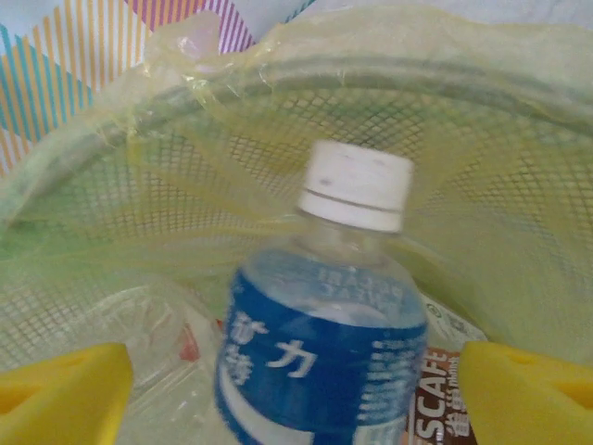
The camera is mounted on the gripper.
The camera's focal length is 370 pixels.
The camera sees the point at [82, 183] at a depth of 11.2 centimetres.
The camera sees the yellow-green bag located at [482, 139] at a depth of 9.2 centimetres.
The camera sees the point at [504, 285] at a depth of 16.3 centimetres.
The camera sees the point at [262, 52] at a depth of 9.2 centimetres.
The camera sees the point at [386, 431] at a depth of 10.8 centimetres.
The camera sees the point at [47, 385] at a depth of 6.8 centimetres.
